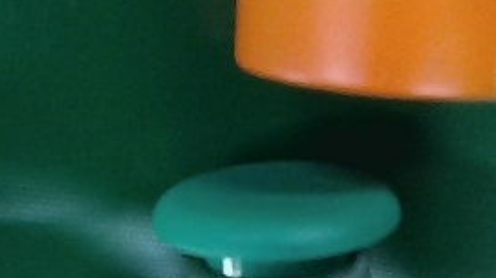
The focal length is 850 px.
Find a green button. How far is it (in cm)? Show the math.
Position in the image: (258, 213)
Edges: (156, 229), (397, 209)
Apparent size = sqrt((397 - 156)**2 + (229 - 209)**2) = 242 px
Physical size ~ 3.6 cm
Distance from the camera = focal length * physical size / apparent size = 850 * 3.6 / 242 = 12.6 cm
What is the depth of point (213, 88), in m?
0.142
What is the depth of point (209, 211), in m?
0.123
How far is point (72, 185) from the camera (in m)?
0.143
